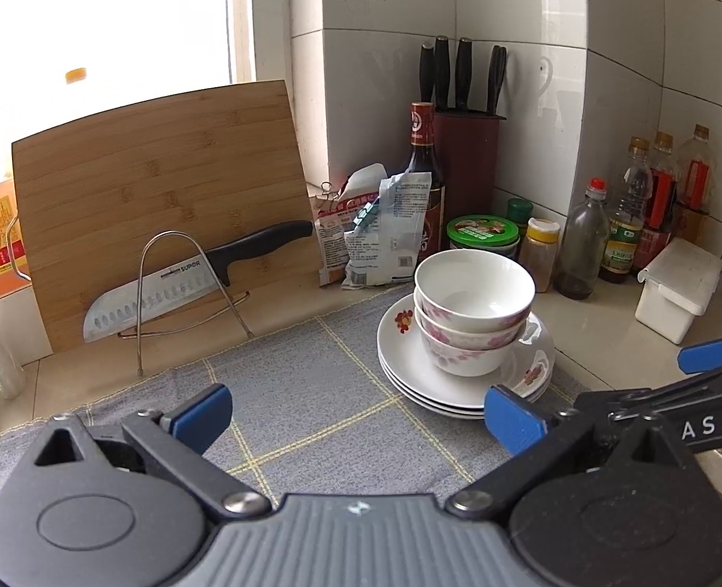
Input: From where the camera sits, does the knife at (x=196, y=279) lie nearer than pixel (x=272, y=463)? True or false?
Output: False
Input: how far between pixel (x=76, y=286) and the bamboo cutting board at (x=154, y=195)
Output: Around 13.4 cm, point to point.
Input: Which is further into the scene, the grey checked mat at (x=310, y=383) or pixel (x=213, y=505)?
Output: The grey checked mat at (x=310, y=383) is deeper.
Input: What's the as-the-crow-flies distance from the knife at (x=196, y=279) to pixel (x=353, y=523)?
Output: It's about 39.5 cm.
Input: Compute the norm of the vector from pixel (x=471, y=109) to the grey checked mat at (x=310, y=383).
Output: Around 48.0 cm.
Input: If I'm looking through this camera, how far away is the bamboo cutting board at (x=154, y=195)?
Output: About 37.5 cm from the camera.
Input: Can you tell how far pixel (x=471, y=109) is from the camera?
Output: Roughly 55.5 cm.
